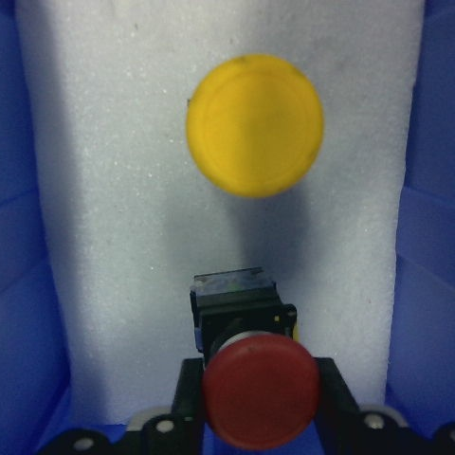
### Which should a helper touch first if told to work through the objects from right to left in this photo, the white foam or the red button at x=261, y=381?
The red button

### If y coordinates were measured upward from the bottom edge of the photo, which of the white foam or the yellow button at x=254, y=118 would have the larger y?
The yellow button

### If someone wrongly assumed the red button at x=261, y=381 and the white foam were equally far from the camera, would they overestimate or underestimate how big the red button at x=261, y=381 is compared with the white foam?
Overestimate

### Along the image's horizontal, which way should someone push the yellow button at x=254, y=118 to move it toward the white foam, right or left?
Left

